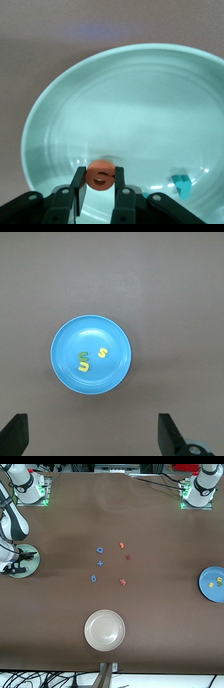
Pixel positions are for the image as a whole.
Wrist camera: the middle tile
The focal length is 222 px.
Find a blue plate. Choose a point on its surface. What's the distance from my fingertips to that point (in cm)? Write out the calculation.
Where the fingertips would meet: at (93, 418), depth ≈ 16.4 cm
Blue plate: at (94, 332), depth ≈ 55.9 cm
Ahead = object depth − fingertip depth = 55.9 − 16.4 = 39.5 cm
Right of the fingertips ≈ -2.2 cm
Down from the fingertips ≈ -6.8 cm
Total distance = √(ahead² + right² + down²) = √(39.5² + (-2.2)² + (-6.8)²) = 40.1 cm
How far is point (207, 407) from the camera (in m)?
0.571
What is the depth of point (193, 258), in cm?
54.6
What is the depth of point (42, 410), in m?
0.584
